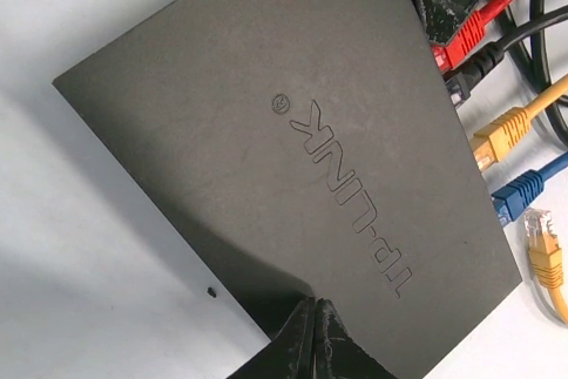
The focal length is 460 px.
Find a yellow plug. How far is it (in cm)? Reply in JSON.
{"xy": [494, 141], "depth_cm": 17.9}
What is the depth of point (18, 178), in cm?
12.5
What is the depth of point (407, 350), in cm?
17.9
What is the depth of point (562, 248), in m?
0.25
